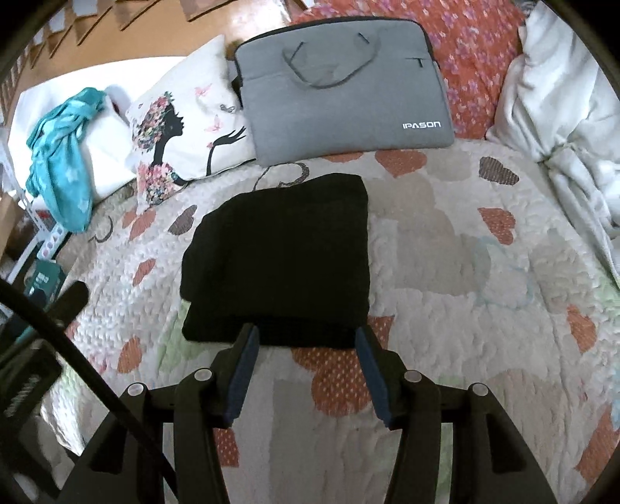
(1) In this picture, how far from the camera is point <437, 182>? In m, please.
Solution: 0.285 m
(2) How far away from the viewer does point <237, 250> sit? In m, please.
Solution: 0.232 m
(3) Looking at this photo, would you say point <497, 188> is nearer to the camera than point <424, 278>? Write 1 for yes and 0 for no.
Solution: 0
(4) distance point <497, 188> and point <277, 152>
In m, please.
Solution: 0.379 m
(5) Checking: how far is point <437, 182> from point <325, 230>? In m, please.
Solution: 0.197 m
